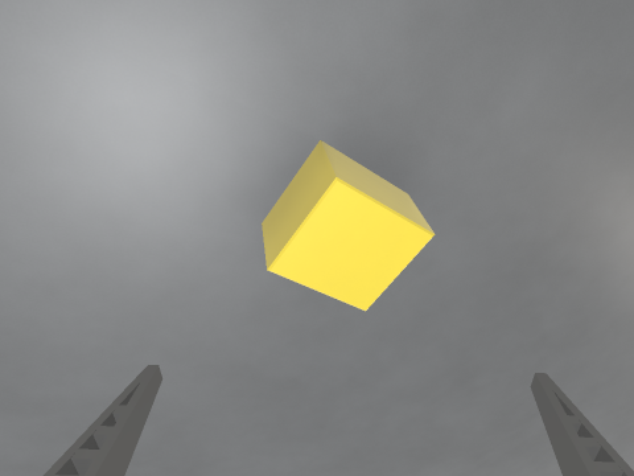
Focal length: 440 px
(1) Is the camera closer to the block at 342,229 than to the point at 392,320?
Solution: Yes
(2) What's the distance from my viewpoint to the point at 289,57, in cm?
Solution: 18.2 centimeters
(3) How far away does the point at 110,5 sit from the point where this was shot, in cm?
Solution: 16.3 centimeters
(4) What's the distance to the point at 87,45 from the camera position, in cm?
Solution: 16.9 centimeters
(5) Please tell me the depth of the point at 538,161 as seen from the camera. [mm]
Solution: 230 millimeters
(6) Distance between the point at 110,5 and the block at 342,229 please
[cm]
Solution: 11.8 centimeters
